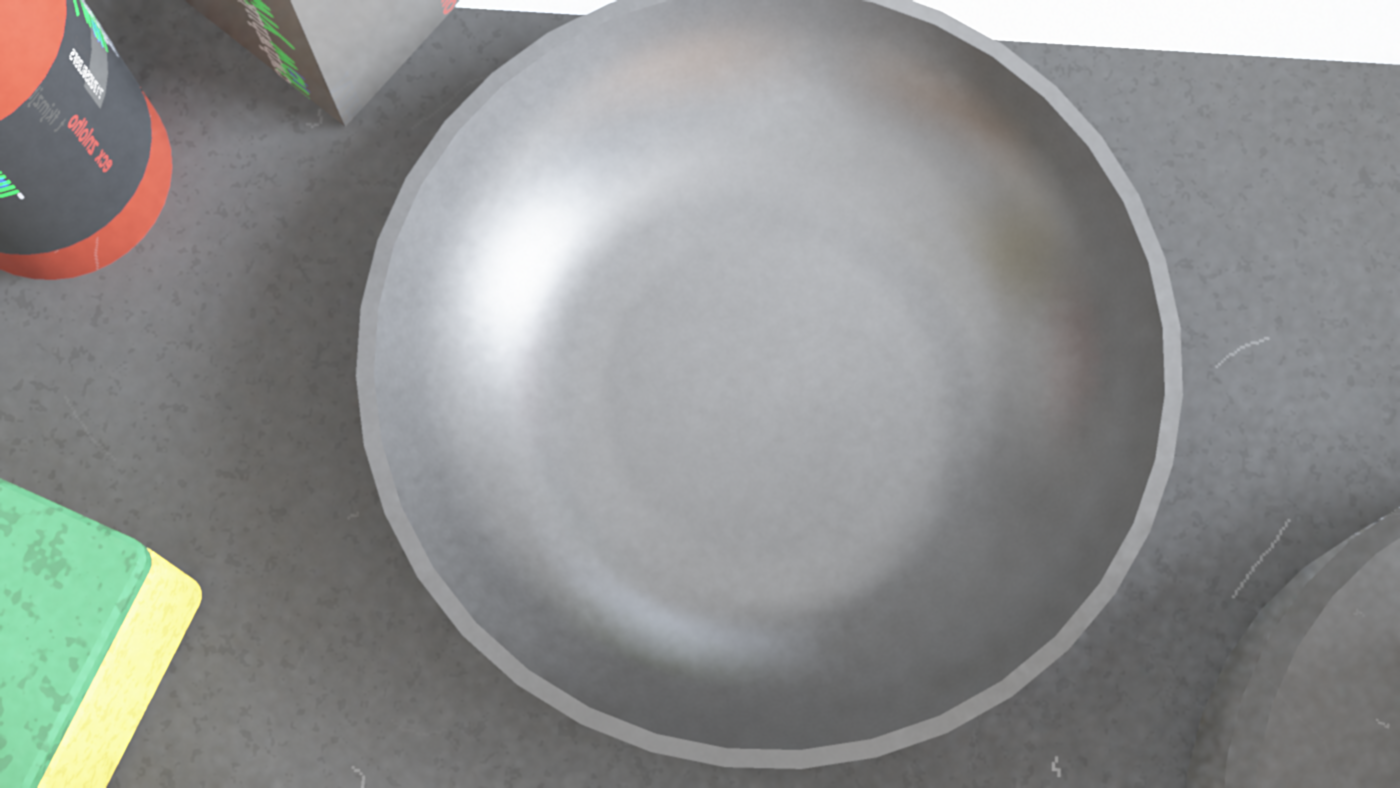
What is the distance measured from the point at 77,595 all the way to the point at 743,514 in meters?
0.116

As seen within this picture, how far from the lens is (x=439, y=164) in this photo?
0.357 meters

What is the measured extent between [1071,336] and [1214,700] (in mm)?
68

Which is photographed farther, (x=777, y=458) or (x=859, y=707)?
(x=777, y=458)

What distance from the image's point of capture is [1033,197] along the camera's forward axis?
1.213 feet

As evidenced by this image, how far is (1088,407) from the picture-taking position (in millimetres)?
361

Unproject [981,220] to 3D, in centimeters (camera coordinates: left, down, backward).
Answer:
(-5.2, -3.2, -37.5)

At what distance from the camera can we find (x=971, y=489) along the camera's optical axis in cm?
36.7

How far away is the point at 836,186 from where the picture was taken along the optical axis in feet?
1.254

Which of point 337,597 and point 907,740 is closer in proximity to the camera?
point 907,740

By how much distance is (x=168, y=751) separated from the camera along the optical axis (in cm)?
36.1

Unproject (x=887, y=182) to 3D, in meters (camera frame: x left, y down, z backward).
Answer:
(-0.035, -0.039, -0.380)

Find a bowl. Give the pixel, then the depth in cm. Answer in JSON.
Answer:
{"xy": [769, 375], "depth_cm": 37.4}

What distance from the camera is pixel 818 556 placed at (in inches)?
14.40

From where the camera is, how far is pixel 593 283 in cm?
37.9

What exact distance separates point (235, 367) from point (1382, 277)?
8.47 inches

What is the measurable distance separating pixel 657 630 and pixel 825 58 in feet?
0.357
